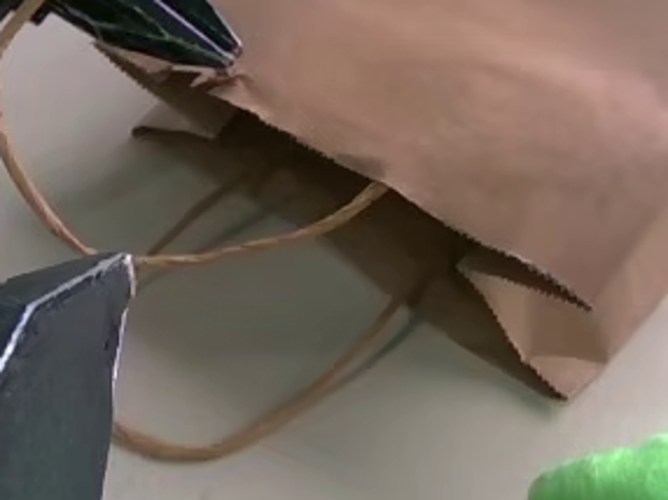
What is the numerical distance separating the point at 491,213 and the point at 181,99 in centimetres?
12.9

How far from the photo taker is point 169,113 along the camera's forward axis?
1.144 feet

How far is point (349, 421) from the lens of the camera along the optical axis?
26.3 cm

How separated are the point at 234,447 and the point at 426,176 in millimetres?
92

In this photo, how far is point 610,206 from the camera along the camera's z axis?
240 mm

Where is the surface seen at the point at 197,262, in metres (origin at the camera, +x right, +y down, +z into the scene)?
(-0.044, 0.004, 0.300)

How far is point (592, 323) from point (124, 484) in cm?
14.2

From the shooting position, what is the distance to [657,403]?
266 mm

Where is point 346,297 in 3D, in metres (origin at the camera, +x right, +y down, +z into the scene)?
(0.004, 0.015, 0.290)

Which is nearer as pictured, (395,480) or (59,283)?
(59,283)

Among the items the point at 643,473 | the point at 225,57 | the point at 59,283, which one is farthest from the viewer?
the point at 225,57

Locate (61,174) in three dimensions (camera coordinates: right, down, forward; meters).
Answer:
(-0.097, -0.027, 0.327)

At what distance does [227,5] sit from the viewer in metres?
0.320

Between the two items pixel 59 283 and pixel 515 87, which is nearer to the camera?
pixel 59 283

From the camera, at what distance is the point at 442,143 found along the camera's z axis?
0.263m

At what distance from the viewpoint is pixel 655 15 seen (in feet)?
0.896

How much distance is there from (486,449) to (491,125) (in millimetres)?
91

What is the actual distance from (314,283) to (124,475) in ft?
0.269

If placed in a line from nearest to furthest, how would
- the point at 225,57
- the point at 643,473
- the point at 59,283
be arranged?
1. the point at 59,283
2. the point at 643,473
3. the point at 225,57

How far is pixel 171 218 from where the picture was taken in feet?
1.028

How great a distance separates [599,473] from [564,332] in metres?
0.067

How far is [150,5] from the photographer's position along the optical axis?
279 millimetres
